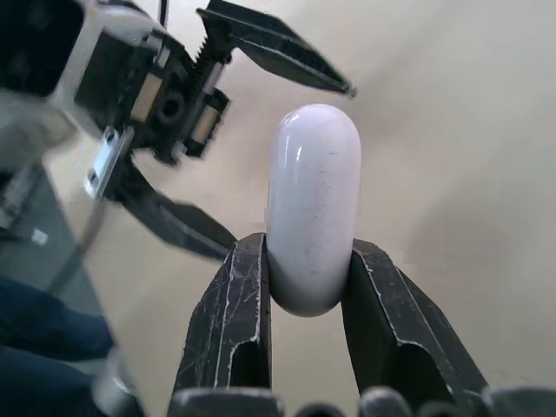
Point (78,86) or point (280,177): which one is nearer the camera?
point (280,177)

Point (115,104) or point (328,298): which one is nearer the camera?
point (328,298)

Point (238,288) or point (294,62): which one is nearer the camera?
point (238,288)

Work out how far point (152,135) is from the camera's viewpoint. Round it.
roughly 15 centimetres

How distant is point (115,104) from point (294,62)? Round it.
roughly 7 centimetres

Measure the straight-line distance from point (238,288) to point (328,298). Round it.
roughly 2 centimetres

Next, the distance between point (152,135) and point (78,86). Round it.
roughly 4 centimetres

